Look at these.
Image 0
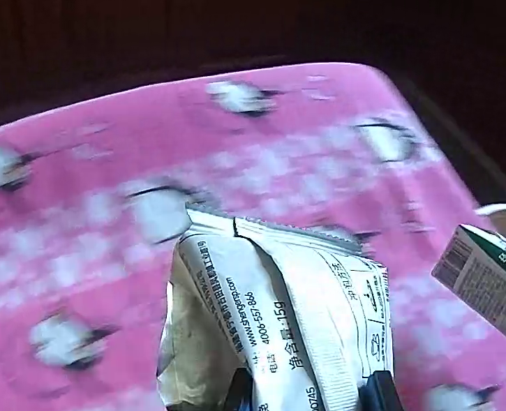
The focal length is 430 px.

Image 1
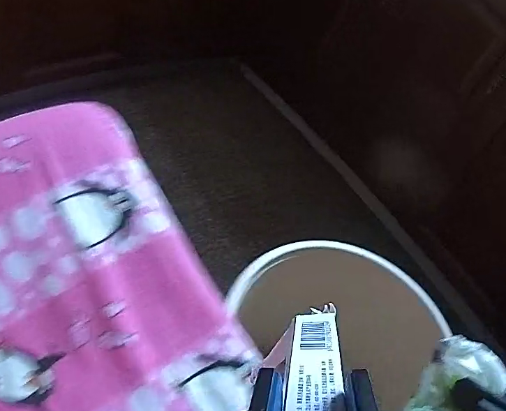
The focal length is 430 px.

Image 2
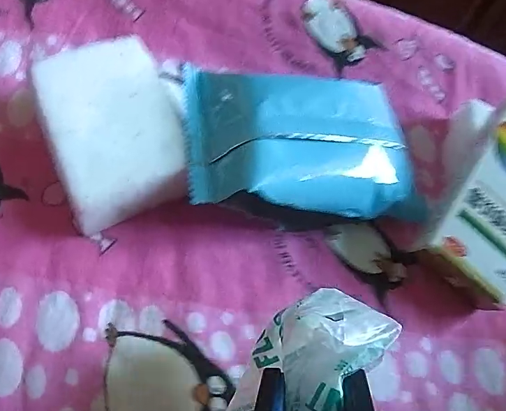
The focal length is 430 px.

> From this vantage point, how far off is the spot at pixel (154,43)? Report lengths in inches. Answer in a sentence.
The depth is 9.2 in.
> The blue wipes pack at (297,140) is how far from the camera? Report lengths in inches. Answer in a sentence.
That's 6.8 in.
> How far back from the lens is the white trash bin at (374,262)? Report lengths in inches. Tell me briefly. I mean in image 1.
Depth: 18.9 in.
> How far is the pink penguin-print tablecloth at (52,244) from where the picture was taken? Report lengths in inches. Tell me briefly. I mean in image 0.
Close to 10.9 in.
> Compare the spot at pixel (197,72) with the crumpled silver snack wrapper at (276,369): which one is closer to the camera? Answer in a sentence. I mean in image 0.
The crumpled silver snack wrapper at (276,369) is in front.
